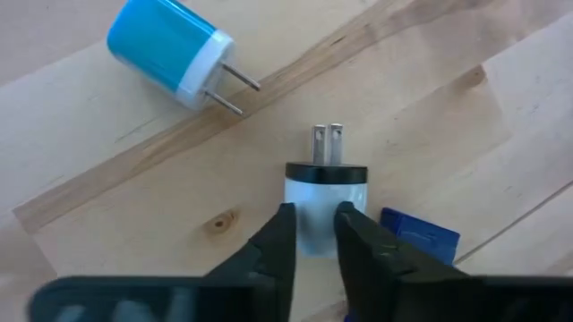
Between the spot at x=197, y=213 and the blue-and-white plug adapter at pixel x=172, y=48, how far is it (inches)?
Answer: about 2.7 in
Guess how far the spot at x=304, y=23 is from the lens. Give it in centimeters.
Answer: about 13.0 cm
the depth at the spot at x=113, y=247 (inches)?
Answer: about 4.8 in
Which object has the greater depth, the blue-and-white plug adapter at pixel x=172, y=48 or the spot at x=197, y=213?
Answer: the spot at x=197, y=213
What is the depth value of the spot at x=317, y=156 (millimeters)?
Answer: about 122 mm
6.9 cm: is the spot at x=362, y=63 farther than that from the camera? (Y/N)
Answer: Y
